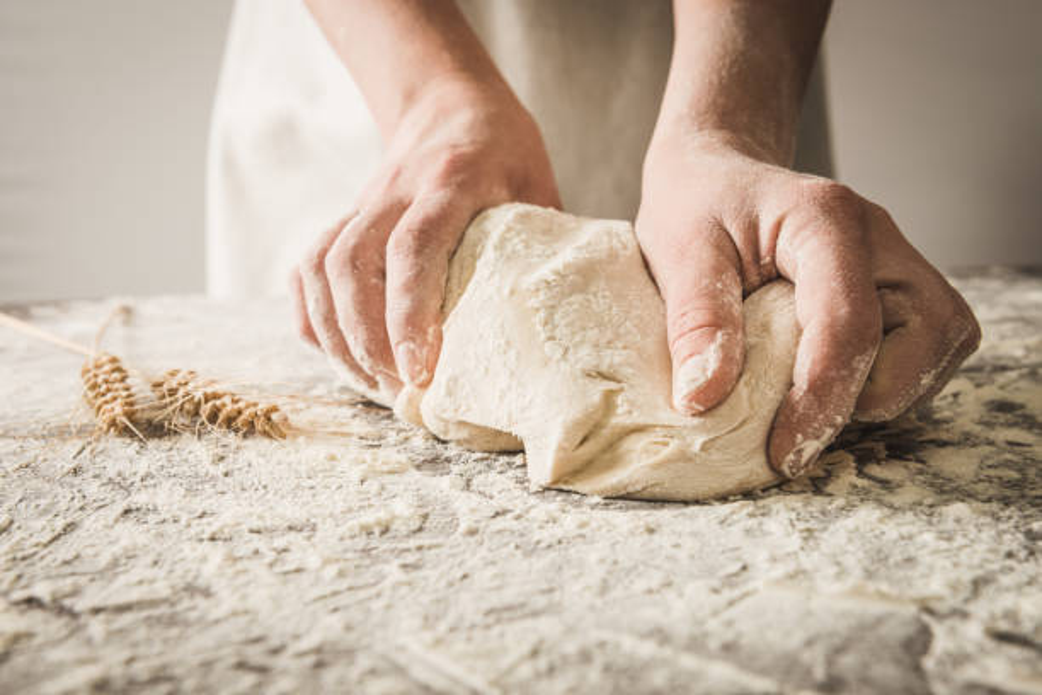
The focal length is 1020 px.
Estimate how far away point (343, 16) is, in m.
0.517
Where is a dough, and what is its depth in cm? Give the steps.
Location: (591, 365)
Opposite edges: (448, 300), (765, 443)
Apparent size = sqrt((765 - 448)^2 + (443 - 300)^2) = 348 px
Physical size ≈ 12.2 cm
Depth = focal length * physical size / apparent size = 1020 * 12.2 / 348 = 35.8 cm
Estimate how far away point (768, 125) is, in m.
0.436
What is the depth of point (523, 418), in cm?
35.2
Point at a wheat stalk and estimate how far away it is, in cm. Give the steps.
Location: (213, 407)
Opposite edges: (152, 390), (286, 426)
Apparent size = sqrt((286 - 152)^2 + (426 - 390)^2) = 139 px
Physical size ≈ 5.6 cm
Depth = focal length * physical size / apparent size = 1020 * 5.6 / 139 = 41.1 cm
